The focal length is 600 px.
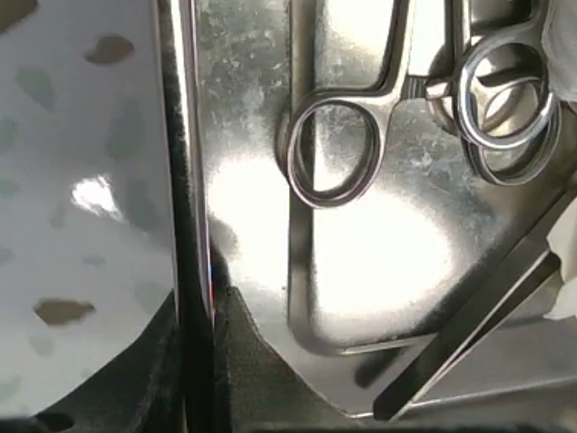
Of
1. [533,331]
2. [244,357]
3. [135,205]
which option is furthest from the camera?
[533,331]

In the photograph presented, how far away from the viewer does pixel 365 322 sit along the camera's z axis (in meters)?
0.213

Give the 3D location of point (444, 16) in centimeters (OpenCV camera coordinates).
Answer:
(4.5, -5.8, 17.5)

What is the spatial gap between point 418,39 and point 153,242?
0.106m

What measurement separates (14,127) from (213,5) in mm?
69

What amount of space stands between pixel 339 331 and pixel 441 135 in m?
0.076

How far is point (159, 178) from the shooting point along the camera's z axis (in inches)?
7.52

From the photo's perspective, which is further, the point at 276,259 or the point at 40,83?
the point at 276,259

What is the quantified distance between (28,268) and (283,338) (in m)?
0.089

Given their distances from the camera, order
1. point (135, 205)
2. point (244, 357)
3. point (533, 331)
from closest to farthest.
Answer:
point (244, 357)
point (135, 205)
point (533, 331)

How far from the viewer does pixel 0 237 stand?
0.181 meters

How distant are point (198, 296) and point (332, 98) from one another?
0.289ft

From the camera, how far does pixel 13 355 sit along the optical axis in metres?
0.200

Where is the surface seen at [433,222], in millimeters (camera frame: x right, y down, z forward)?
(48, 2, 202)

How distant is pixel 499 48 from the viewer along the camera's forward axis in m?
0.181

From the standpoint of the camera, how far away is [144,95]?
0.179 metres

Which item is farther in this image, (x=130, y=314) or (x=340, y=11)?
(x=130, y=314)

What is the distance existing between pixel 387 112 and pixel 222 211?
58 millimetres

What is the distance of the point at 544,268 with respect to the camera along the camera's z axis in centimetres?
21.2

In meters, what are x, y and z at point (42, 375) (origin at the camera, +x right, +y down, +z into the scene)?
(-0.088, 0.057, 0.207)

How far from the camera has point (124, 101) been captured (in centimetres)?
17.7

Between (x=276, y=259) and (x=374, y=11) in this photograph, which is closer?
(x=374, y=11)

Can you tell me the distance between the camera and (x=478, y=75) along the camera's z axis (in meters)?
0.184
